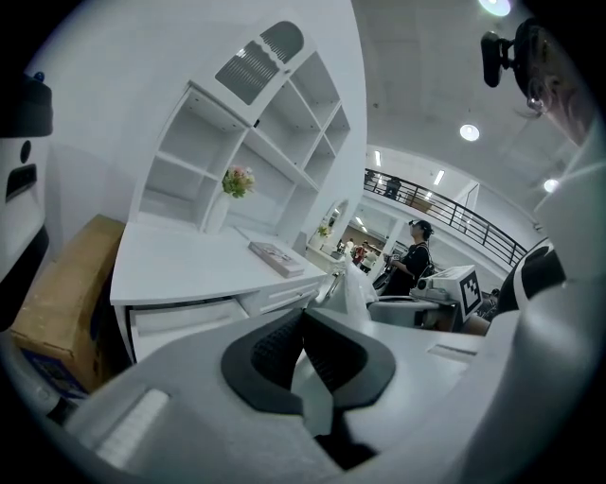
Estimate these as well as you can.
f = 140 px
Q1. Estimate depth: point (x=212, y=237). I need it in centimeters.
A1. Depth: 58.9 cm.

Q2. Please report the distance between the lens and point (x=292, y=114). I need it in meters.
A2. That's 0.741 m.

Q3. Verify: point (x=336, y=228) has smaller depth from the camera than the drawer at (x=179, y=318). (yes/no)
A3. no

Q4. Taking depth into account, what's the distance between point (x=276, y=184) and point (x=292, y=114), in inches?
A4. ~20.3 in

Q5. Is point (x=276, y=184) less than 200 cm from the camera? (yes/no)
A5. yes

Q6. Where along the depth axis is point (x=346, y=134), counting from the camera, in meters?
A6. Maybe 1.027 m.

